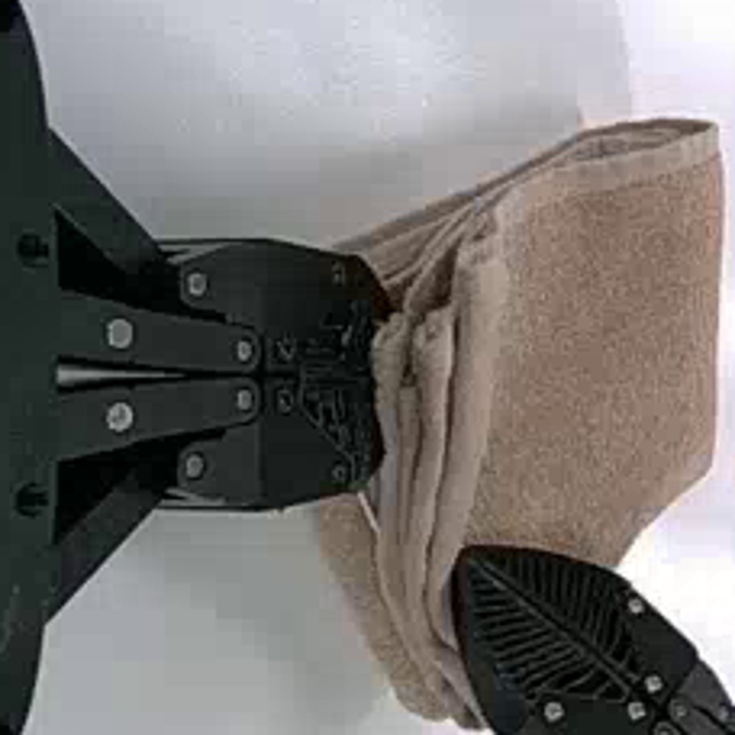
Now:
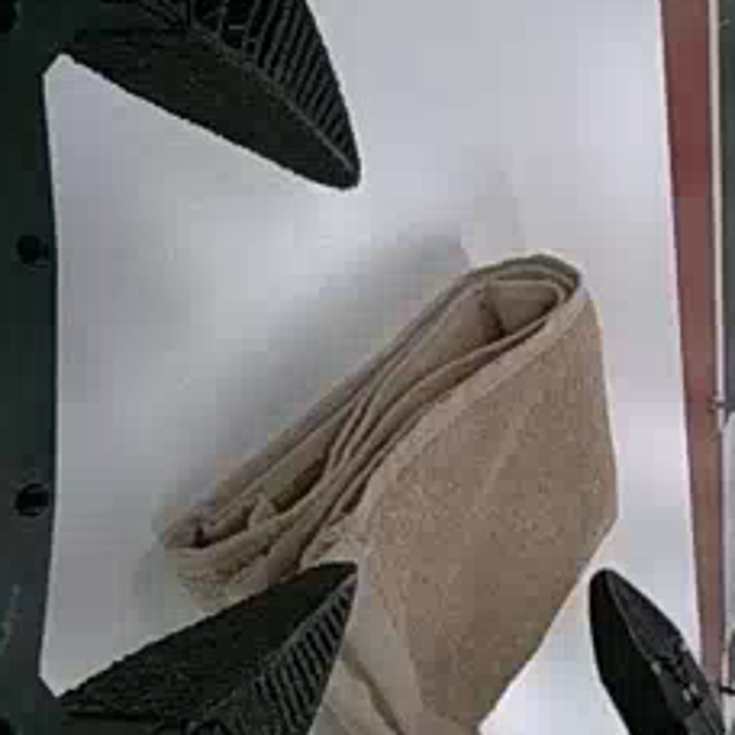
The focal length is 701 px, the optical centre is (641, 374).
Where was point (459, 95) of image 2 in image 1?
out of view
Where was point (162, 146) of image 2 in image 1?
out of view
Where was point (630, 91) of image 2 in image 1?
out of view
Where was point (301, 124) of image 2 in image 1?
out of view
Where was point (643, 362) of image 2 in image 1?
out of view
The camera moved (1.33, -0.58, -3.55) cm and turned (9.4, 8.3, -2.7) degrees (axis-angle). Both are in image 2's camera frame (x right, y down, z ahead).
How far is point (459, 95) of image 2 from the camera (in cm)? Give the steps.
Match in image 1: out of view, so can't triangulate
Estimated depth ≈ 29.9 cm
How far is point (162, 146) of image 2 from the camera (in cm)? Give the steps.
Match in image 1: out of view, so can't triangulate
Estimated depth ≈ 19.3 cm
